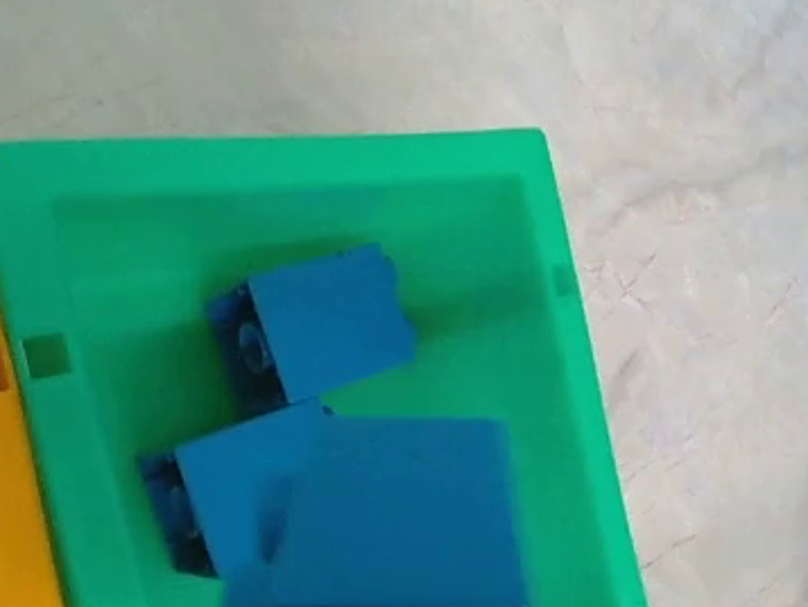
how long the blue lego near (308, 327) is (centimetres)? Approximately 4.6 cm.
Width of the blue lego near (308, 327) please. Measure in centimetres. Approximately 3.1 cm.
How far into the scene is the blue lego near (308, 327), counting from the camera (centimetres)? Approximately 21.3 cm.
